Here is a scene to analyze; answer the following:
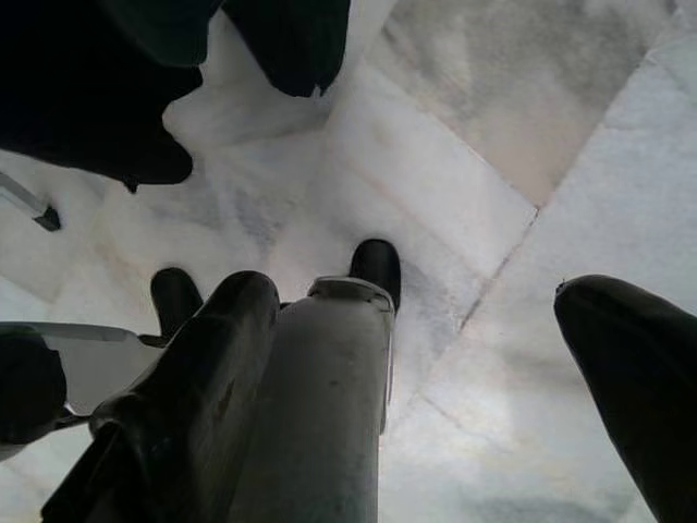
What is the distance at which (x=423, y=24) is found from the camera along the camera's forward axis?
57.0 cm

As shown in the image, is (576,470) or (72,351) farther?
(576,470)

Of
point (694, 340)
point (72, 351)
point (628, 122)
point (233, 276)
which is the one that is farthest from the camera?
point (628, 122)

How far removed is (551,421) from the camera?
604mm

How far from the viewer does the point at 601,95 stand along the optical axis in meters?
0.56

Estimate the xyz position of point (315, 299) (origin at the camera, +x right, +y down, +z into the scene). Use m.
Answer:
(-0.018, 0.023, 0.236)

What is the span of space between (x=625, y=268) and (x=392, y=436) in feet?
1.28

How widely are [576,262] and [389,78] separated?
0.35 meters

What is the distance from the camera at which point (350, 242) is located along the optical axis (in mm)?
604

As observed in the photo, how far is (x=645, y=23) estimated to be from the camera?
0.54 meters

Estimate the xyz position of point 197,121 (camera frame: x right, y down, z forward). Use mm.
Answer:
(-212, -188, 612)

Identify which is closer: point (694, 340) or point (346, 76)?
point (694, 340)

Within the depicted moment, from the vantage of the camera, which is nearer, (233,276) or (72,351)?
(233,276)

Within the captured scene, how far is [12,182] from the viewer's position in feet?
2.02

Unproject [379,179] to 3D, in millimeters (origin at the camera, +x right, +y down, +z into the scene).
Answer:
(40, -103, 591)

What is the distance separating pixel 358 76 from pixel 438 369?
0.41 metres

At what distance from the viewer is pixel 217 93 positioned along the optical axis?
1.986 feet

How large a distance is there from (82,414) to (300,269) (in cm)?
31.6

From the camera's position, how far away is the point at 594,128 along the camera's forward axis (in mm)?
559

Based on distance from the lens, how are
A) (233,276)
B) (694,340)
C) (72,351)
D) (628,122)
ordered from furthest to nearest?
(628,122) > (72,351) > (233,276) > (694,340)

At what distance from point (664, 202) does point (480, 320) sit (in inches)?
10.88

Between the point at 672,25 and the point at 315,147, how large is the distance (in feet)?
1.53

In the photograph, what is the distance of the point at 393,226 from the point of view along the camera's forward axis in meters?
0.59
